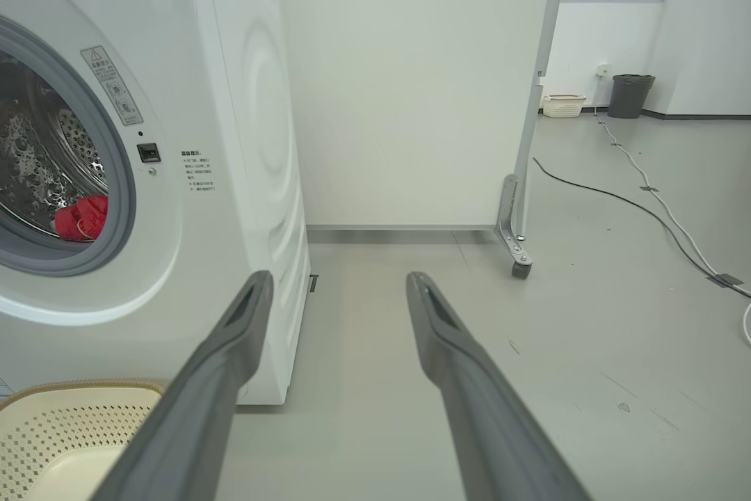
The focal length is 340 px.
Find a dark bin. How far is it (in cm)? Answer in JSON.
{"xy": [631, 94], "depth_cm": 227.8}
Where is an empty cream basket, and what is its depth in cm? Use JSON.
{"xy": [41, 444], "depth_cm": 50.7}
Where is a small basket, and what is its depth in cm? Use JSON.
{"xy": [562, 105], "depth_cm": 248.7}
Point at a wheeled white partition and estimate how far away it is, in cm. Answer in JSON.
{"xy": [521, 230], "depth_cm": 100.5}
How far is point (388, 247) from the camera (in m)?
1.05
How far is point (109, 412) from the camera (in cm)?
51.1
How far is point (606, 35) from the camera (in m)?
2.32
